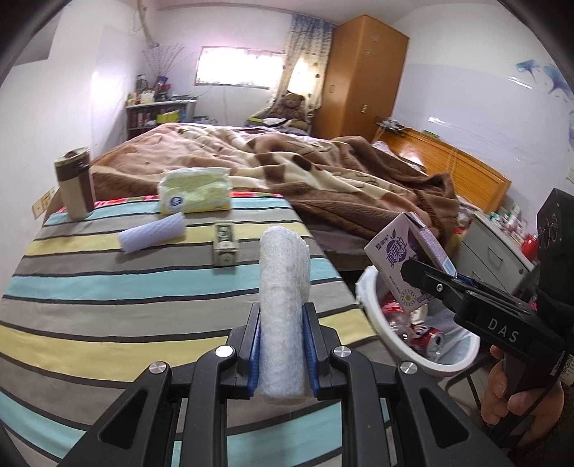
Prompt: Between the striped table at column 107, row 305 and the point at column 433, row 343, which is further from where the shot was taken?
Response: the point at column 433, row 343

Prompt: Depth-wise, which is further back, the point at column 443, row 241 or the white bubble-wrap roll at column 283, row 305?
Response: the point at column 443, row 241

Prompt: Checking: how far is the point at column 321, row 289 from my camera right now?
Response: ~0.287 m

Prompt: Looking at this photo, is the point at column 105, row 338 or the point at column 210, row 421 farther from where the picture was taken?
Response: the point at column 105, row 338

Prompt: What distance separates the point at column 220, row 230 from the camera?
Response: ~0.298 m

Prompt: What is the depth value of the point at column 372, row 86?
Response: ~1.521 m

